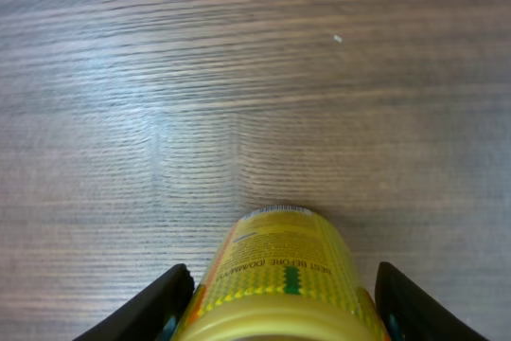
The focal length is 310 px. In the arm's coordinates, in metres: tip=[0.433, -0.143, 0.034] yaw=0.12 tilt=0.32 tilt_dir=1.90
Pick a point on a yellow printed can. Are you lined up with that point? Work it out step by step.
Yellow printed can: at (284, 260)
Spot straight below the gripper: (289, 232)
Offset right in the picture ≈ 0.002 m
Offset up in the picture ≈ 0.012 m, after correcting for the viewing angle (in raw pixels, the point is below the landing spot)
Picture right, in the arm's axes = (cos(yaw), sin(yaw)) = (cos(0.12), sin(0.12)) = (0.993, 0.120)
Picture up, in the arm's axes = (-sin(yaw), cos(yaw)) = (-0.120, 0.993)
Move = offset right × picture right + offset up × picture up = 0.002 × (0.993, 0.120) + 0.012 × (-0.120, 0.993) = (0.001, 0.012) m
New position = tip + move = (0.433, -0.143) + (0.001, 0.012) = (0.434, -0.131) m
Distance to move = √(0.001² + 0.012²) = 0.012 m
Lined up (within 0.02 m)? 0.012 < 0.02, so yes
